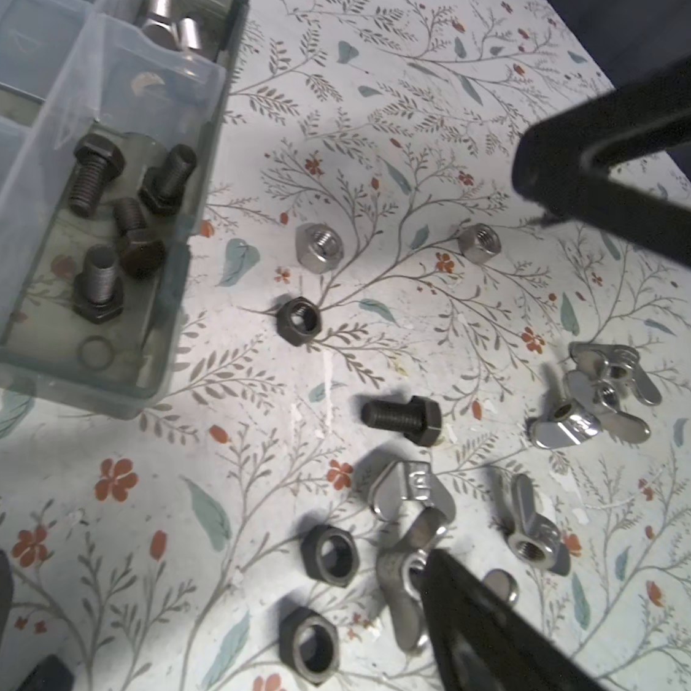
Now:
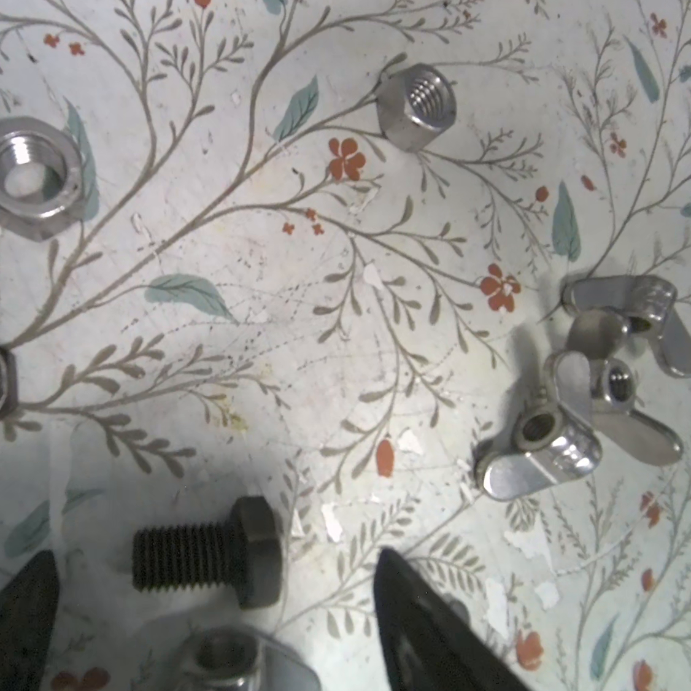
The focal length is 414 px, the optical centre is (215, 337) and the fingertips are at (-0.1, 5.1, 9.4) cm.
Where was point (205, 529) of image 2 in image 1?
[400, 403]
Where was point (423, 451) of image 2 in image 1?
[497, 413]
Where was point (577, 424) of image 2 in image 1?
[584, 409]
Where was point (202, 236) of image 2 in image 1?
[381, 285]
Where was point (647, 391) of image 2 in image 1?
[629, 407]
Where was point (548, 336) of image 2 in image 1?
[563, 371]
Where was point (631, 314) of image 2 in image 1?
[614, 364]
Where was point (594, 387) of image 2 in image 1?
[594, 397]
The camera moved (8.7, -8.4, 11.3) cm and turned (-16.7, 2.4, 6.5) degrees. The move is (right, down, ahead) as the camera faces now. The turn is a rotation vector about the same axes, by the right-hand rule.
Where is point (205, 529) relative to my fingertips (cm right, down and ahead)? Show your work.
In image 1: (400, 403)
Lens distortion: small
With the camera's turn undone = (400, 403) rotated by (16.7, -2.4, -6.5) degrees = (379, 261)
Shift in y = 261 − 529 = -268 px
Pixels from centre = 261 − 337 = -76 px
Depth = (focal length × move down − pixels from centre × move ahead) ÷ shift = (414 × (-8.4) − (-76) × 11.3) ÷ (-268) = (-3477.6 − (-858.8)) ÷ (-268) = -2618.8 ÷ (-268) = 9.8 cm
Right of the camera ≈ -0.3 cm
Down from the camera ≈ 4.2 cm
From the fingertips = (right, down, depth) − fingertips = (-0.3, 4.2, 9.8) − (-0.1, 5.1, 9.4) = (-0.2, -0.9, 0.4) cm
Would the fingertips close on that exact spot? maybe
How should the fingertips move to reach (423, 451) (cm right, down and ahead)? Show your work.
In image 1: (497, 413)
Lens distortion: small
With the camera's turn undone = (497, 413) rotated by (16.7, -2.4, -6.5) degrees = (472, 261)
Shift in y = 261 − 451 = -190 px
Pixels from centre = 261 − 337 = -76 px
Depth = (focal length × move down − pixels from centre × move ahead) ÷ shift = (414 × (-8.4) − (-76) × 11.3) ÷ (-190) = (-3477.6 − (-858.8)) ÷ (-190) = -2618.8 ÷ (-190) = 13.8 cm
Right of the camera ≈ 6.9 cm
Down from the camera ≈ 3.6 cm
From the fingertips = (right, down, depth) − fingertips = (6.9, 3.6, 13.8) − (-0.1, 5.1, 9.4) = (7.0, -1.5, 4.4) cm
Would the fingertips close on that exact spot? no
